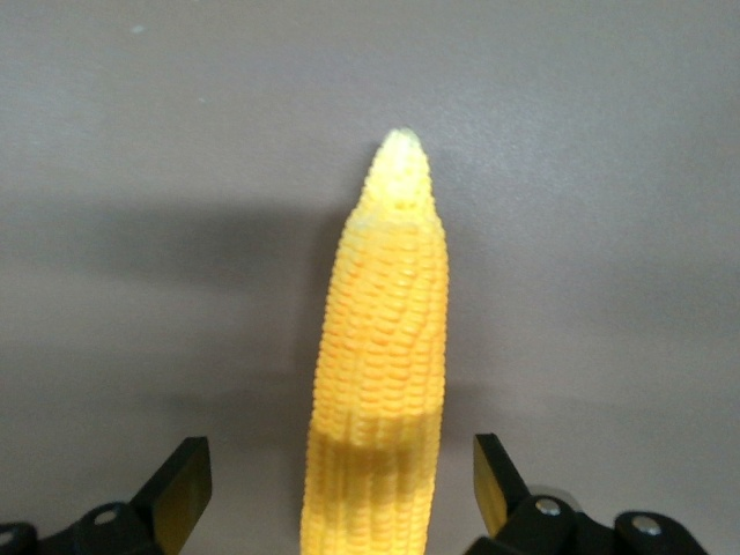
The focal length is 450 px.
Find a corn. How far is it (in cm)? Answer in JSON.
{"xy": [378, 386], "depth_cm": 13.6}
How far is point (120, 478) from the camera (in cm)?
18.7
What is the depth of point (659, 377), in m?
0.18
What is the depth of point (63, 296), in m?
0.17
